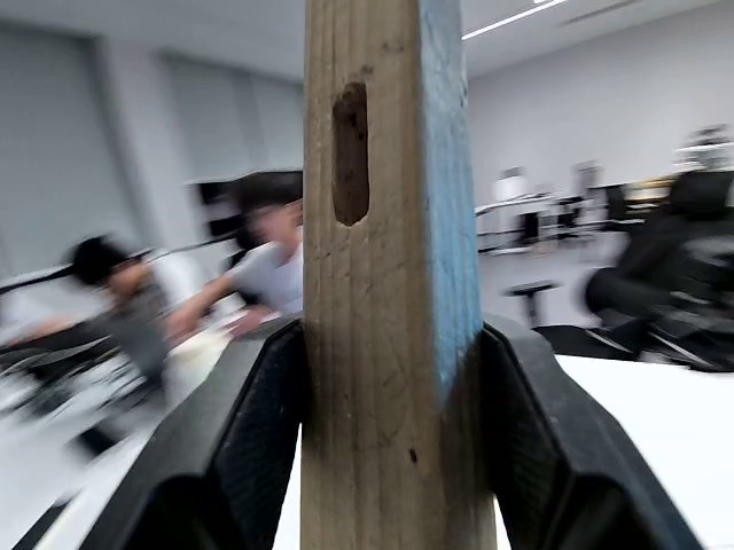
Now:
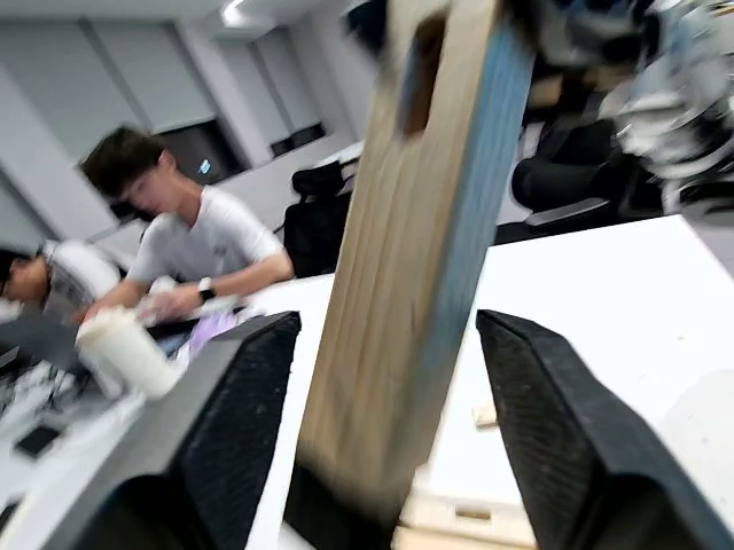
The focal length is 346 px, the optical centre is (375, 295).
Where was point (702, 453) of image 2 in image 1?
out of view
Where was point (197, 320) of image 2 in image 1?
hidden
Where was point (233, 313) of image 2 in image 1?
hidden
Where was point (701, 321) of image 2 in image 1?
out of view
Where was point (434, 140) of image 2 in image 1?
moved
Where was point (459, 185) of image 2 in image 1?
moved
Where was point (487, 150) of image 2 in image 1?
moved
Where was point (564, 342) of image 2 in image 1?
on the gripper
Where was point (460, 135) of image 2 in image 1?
moved
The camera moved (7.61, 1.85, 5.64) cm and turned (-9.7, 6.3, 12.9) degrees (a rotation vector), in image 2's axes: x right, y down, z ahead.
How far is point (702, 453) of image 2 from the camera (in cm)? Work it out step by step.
In image 1: out of view, so can't triangulate
Depth by eye ~ 28.1 cm
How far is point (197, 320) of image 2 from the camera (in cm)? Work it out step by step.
In image 1: hidden, so can't triangulate
Depth by eye ~ 88.9 cm
